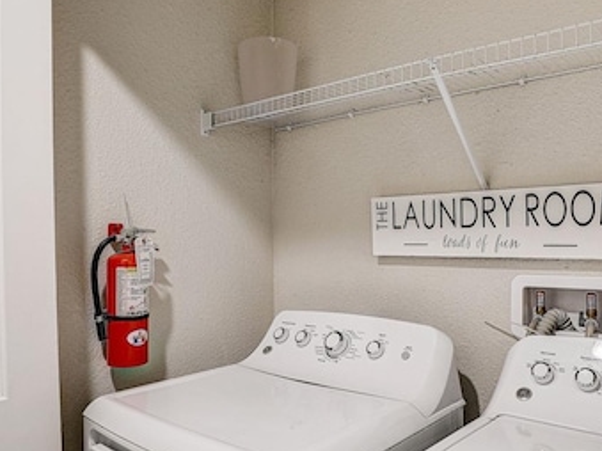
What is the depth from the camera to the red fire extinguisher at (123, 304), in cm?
150.3
